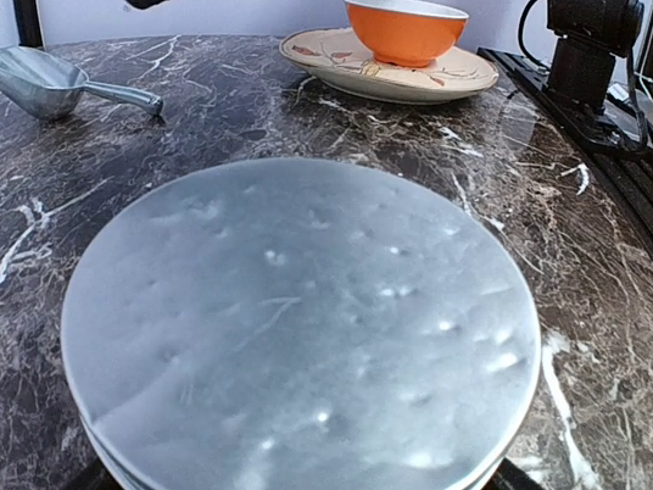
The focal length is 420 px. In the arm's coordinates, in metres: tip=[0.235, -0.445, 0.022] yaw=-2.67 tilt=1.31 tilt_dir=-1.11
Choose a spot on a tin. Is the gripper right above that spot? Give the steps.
Tin: pixel (299, 346)
Where the gripper would land: (298, 460)
Offset right in the image ≈ -0.002 m
Offset up in the image ≈ -0.002 m
Image right, in the arm's axes = (cos(yaw), sin(yaw)) = (cos(-2.67), sin(-2.67)) = (-0.891, -0.454)
Image up, in the arm's axes = (-sin(yaw), cos(yaw)) = (0.454, -0.891)
Move = offset right × image right + offset up × image up = -0.002 × (-0.891, -0.454) + (-0.002) × (0.454, -0.891) = (0.001, 0.003) m
New position = tip + move = (0.235, -0.445) + (0.001, 0.003) = (0.236, -0.442) m
Distance to move = √(0.001² + 0.003²) = 0.003 m
Lined up (within 0.02 m)? 0.003 < 0.02, so yes
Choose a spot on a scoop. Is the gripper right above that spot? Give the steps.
Scoop: pixel (43, 78)
Where the gripper would land: (298, 460)
Offset right in the image ≈ -0.193 m
Offset up in the image ≈ 0.248 m
Image right, in the arm's axes = (cos(yaw), sin(yaw)) = (cos(-2.67), sin(-2.67)) = (-0.891, -0.454)
Image up, in the arm's axes = (-sin(yaw), cos(yaw)) = (0.454, -0.891)
Move = offset right × image right + offset up × image up = -0.193 × (-0.891, -0.454) + 0.248 × (0.454, -0.891) = (0.285, -0.133) m
New position = tip + move = (0.235, -0.445) + (0.285, -0.133) = (0.520, -0.578) m
Distance to move = √(0.285² + (-0.133)²) = 0.315 m
Lined up (within 0.02 m)? 0.315 ≥ 0.02, so no
